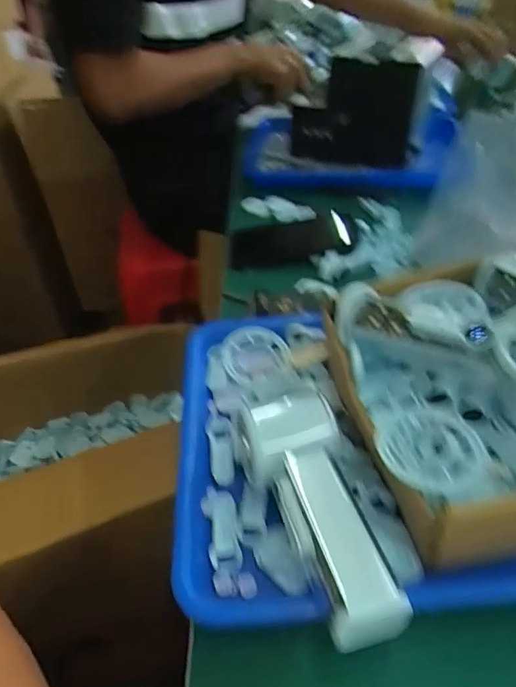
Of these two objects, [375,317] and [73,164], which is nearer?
[375,317]

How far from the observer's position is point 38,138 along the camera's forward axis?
3.608 ft

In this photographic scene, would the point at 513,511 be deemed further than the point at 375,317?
No

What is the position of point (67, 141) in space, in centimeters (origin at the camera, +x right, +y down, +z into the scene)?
(-41.2, -43.6, 106.1)

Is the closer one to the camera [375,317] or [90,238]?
[375,317]

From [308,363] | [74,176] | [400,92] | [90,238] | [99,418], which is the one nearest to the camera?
[308,363]

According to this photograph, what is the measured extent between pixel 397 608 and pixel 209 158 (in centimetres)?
87.4

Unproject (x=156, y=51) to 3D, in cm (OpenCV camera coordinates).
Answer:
(-14.7, -42.3, 71.5)

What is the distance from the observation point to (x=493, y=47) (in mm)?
945

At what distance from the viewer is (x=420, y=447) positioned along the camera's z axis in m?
0.279

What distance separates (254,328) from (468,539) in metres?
0.240

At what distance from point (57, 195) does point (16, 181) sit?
0.110 meters

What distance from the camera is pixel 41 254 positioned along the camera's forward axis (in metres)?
1.368

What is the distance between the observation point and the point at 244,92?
77.2 centimetres

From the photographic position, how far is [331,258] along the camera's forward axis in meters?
0.518

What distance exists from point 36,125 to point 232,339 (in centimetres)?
92.4

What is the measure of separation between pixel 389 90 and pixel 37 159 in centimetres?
86.9

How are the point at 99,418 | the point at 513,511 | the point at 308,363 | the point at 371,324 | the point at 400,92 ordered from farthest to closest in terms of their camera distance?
the point at 99,418, the point at 400,92, the point at 308,363, the point at 371,324, the point at 513,511

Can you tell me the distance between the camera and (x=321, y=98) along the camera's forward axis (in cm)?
67.7

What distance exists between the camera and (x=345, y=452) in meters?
0.330

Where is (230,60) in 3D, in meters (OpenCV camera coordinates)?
(-0.040, -0.412, 0.720)

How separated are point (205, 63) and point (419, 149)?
0.340 meters

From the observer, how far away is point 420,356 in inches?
12.18
